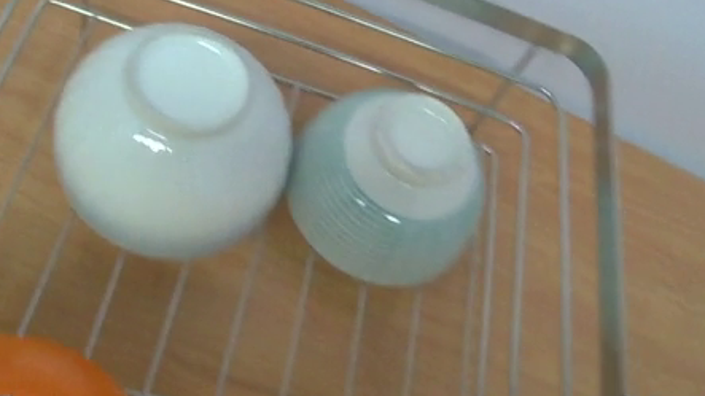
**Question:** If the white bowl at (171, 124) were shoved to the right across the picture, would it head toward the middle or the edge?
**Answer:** the middle

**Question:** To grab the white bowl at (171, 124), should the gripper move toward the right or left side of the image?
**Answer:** left

